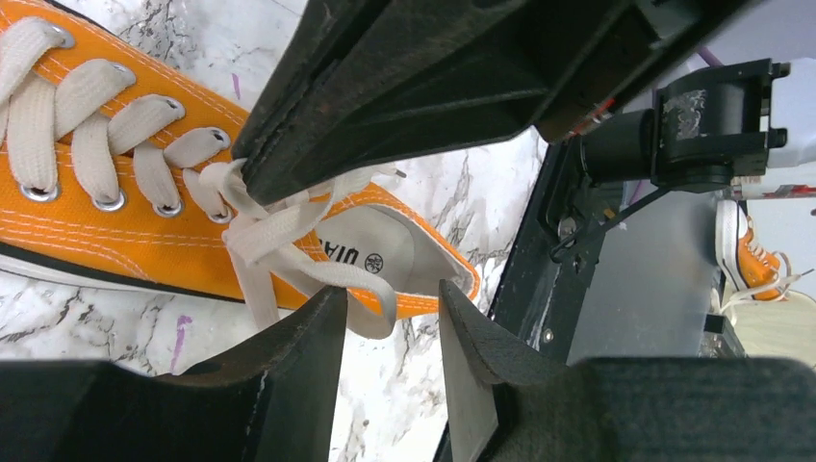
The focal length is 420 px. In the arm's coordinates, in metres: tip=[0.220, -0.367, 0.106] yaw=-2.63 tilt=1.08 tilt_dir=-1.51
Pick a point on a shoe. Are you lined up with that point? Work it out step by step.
Shoe: pixel (120, 170)
Spot straight below the gripper: (391, 288)
Error right in the image ≈ -0.079 m
Error up in the image ≈ 0.039 m
Image right, in the arm's axes = (cos(yaw), sin(yaw)) = (cos(-2.63), sin(-2.63)) = (-0.872, -0.490)
Image up, in the arm's axes = (-sin(yaw), cos(yaw)) = (0.490, -0.872)
Move = error right · image right + error up · image up = -0.079 · (-0.872, -0.490) + 0.039 · (0.490, -0.872) = (0.088, 0.005) m
Target = tip + move = (0.220, -0.367) + (0.088, 0.005) = (0.308, -0.362) m
Length of the move = √(0.088² + 0.005²) = 0.088 m
Lined up (within 0.02 m)? 0.088 ≥ 0.02, so no
